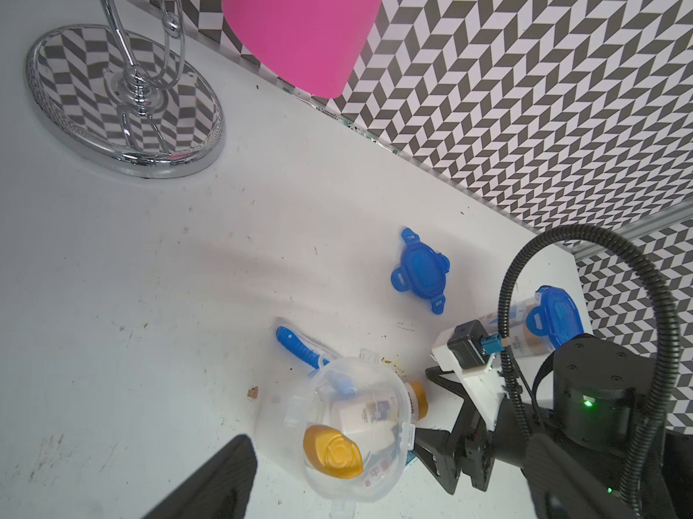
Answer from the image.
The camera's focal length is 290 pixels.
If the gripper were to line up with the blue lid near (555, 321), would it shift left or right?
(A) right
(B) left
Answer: A
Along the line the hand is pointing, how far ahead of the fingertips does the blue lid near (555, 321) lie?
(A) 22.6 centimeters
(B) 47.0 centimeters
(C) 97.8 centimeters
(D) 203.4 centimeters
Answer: A
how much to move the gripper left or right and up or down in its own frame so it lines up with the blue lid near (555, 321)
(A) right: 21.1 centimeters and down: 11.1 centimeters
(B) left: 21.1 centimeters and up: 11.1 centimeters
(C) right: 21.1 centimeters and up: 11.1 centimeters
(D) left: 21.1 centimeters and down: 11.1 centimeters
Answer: A
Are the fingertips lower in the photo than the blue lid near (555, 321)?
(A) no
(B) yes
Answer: B
